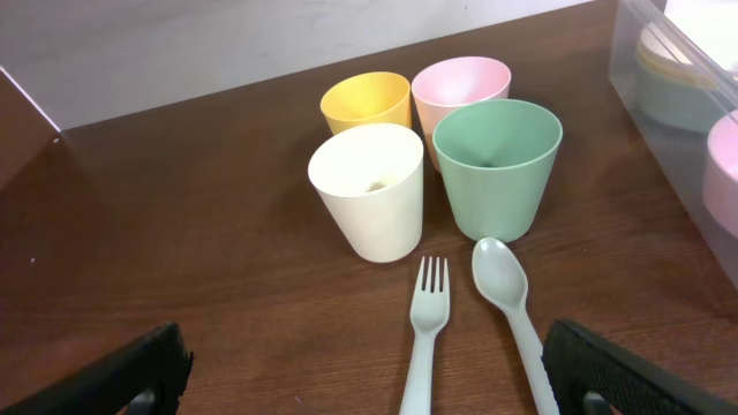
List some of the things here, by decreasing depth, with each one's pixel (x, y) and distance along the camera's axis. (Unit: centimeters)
- yellow cup: [379, 97]; 34.3 cm
- pink cup: [445, 87]; 32.5 cm
- white cup: [369, 178]; 29.8 cm
- green cup: [496, 158]; 28.8 cm
- white spoon: [498, 276]; 25.0 cm
- white fork: [429, 312]; 24.6 cm
- clear plastic container: [683, 104]; 24.3 cm

